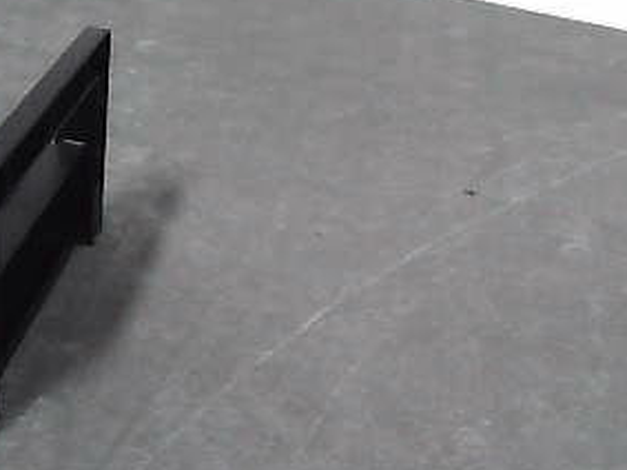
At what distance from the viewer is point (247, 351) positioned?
334 mm

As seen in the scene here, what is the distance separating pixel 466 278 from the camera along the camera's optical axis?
15.50 inches

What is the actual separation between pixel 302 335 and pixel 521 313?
0.090 metres

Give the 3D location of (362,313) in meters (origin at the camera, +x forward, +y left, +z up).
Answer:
(0.362, -0.018, -0.029)

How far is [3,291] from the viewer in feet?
0.928

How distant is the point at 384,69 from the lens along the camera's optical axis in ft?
1.857

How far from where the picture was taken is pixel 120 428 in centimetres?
29.4

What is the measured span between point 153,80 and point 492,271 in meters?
0.201

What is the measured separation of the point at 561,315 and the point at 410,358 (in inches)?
2.94

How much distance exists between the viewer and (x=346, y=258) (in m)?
0.392

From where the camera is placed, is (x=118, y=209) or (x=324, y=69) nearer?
(x=118, y=209)

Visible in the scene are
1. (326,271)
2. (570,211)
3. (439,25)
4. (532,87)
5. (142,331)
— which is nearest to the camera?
(142,331)

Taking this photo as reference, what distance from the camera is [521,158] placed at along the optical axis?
499 millimetres

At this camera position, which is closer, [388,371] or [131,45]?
[388,371]

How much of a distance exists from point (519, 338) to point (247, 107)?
0.194m

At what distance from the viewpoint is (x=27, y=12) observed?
0.543m

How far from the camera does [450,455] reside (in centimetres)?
30.5

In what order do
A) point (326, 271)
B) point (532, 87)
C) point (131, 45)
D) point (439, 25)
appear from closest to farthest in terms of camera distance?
1. point (326, 271)
2. point (131, 45)
3. point (532, 87)
4. point (439, 25)

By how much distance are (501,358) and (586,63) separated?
340mm

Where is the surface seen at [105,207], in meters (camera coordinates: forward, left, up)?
(0.395, 0.080, 0.011)

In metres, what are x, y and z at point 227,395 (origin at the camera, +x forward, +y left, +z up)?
(0.314, 0.027, -0.051)

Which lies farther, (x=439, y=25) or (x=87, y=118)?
(x=439, y=25)

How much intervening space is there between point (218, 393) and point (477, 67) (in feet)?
1.129
